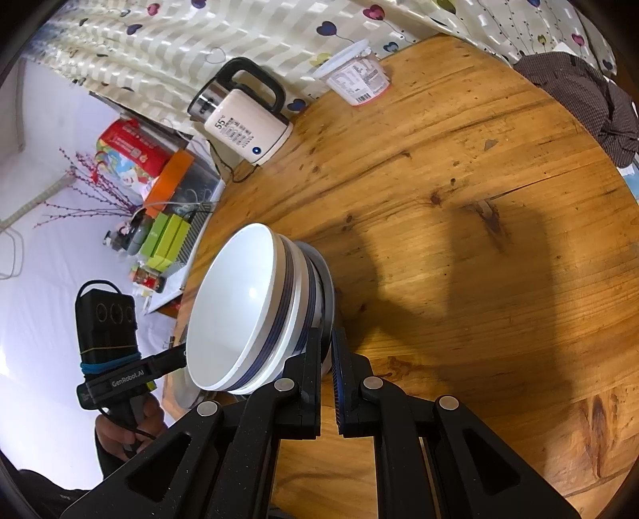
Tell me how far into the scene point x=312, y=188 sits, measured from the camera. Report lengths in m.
0.315 m

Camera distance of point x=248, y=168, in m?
0.613 m

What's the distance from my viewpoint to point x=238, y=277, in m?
0.176 m

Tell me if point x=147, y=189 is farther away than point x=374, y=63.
yes

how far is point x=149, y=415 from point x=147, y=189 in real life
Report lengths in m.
0.812 m

